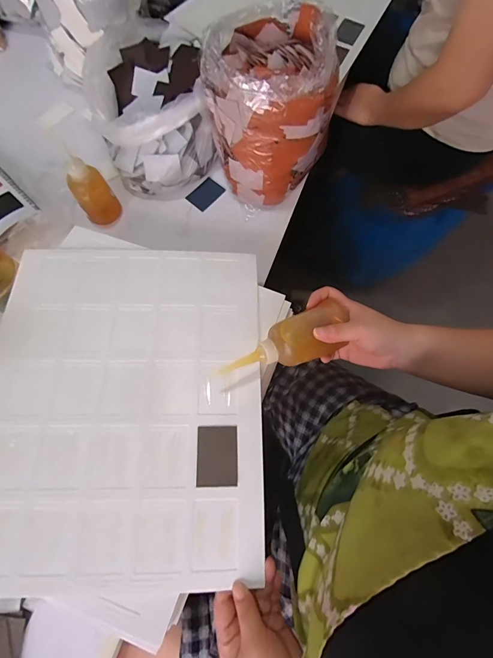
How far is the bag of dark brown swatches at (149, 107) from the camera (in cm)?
61.6
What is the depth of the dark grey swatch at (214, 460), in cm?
40.1
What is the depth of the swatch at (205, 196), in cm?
65.0
